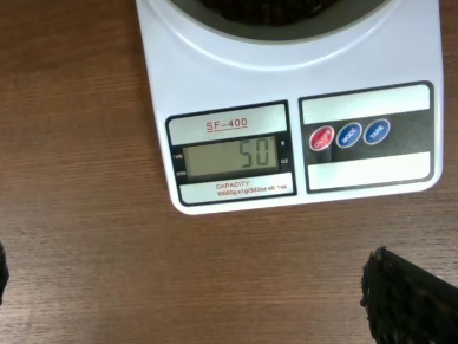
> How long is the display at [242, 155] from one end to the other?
Approximately 5.2 centimeters
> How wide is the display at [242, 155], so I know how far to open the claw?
Approximately 1.7 centimeters
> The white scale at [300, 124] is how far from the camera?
Approximately 20.9 centimeters
